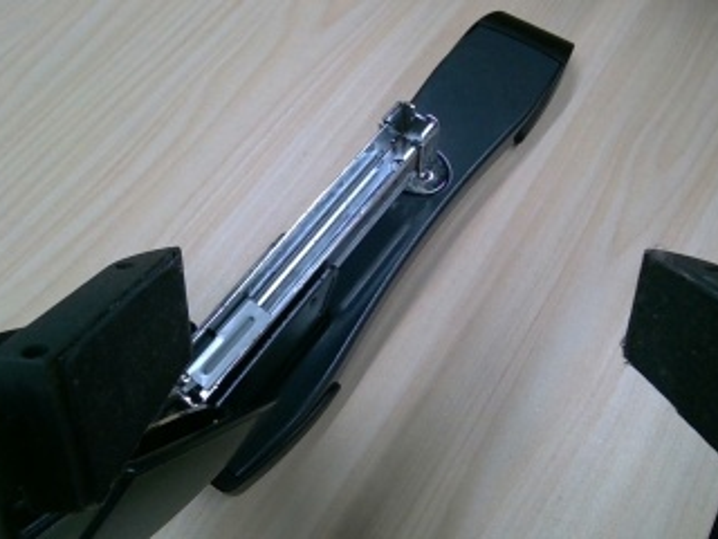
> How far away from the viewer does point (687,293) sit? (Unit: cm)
about 8.0cm
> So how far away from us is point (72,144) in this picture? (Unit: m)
about 0.234m
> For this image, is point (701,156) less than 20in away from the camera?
yes
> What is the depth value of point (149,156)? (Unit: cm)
about 22.8cm
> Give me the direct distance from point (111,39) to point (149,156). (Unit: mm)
about 84mm
